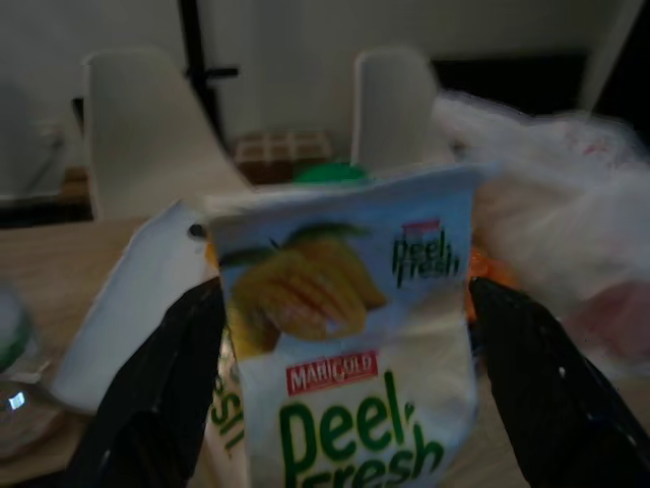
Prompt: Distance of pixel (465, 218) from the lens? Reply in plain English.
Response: Roughly 105 mm from the viewpoint.

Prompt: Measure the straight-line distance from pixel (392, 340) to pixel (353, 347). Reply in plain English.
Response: Around 11 mm.

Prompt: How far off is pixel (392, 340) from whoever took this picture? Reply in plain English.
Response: Pixel (392, 340) sits about 111 mm away.

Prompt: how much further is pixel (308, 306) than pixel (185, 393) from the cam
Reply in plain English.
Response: by 27 mm

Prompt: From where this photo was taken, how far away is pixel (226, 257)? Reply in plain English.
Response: Close to 94 mm.

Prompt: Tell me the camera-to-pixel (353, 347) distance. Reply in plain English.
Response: Around 108 mm.

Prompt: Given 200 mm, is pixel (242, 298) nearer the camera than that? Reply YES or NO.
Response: YES

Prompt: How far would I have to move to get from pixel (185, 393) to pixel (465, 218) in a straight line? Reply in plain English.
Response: Roughly 76 mm in a straight line.

